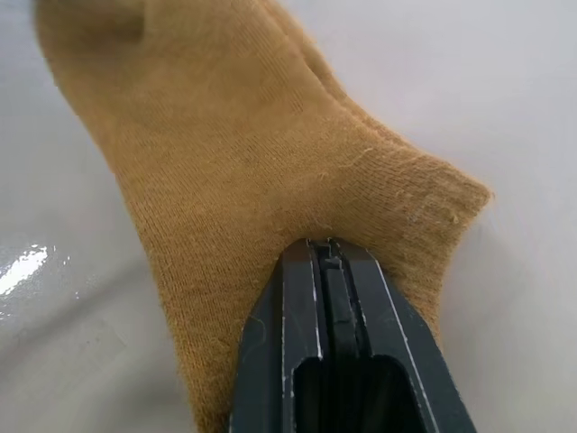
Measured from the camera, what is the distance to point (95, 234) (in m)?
0.107

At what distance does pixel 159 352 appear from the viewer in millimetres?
91

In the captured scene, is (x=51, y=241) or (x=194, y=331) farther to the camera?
(x=51, y=241)

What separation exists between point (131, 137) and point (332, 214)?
0.064m

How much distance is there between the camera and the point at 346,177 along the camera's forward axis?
0.310 ft

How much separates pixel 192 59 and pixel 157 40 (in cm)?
1.4

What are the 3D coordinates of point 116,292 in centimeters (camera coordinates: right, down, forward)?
(-4.6, 2.1, 9.8)

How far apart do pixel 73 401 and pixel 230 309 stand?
46mm

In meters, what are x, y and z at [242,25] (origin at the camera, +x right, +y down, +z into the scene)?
(-0.013, -0.060, 0.111)

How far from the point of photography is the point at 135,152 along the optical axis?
0.103 m

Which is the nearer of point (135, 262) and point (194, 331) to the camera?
point (194, 331)

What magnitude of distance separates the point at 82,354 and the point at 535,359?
115 millimetres

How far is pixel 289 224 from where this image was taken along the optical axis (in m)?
0.096

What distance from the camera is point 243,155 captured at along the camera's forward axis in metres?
0.105

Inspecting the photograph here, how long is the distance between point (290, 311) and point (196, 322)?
0.090ft

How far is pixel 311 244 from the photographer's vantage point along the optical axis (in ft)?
0.295

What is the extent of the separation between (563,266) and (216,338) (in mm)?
97

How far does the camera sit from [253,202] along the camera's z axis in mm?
98

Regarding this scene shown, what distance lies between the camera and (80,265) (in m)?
0.103

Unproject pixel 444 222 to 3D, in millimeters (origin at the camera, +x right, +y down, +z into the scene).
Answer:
(38, 1, 83)
